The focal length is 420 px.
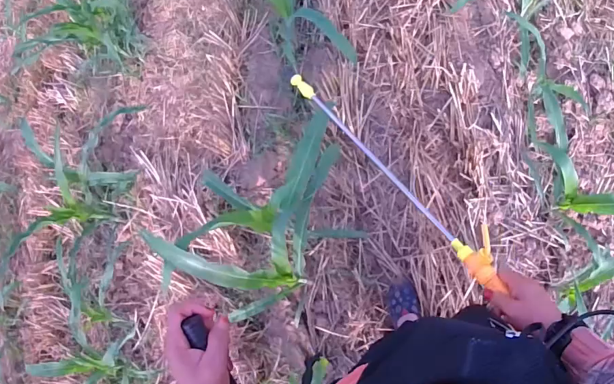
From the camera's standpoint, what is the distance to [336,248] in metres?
1.170

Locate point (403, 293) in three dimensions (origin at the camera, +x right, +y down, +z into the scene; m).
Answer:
(0.273, 0.293, 1.158)

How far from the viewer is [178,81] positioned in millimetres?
1426

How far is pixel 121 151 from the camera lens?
1.494m

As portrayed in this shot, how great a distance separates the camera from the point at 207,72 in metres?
1.369

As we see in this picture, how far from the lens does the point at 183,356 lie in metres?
0.367

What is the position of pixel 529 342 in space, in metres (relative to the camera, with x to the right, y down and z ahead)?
(0.190, 0.132, 0.311)

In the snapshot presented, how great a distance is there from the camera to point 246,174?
127.3cm

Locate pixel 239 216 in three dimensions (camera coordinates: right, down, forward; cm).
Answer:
(-16.7, 5.7, 101.8)

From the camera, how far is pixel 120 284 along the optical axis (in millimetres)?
1409

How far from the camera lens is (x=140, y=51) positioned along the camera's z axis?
141.4 centimetres

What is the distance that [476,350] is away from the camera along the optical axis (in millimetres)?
325
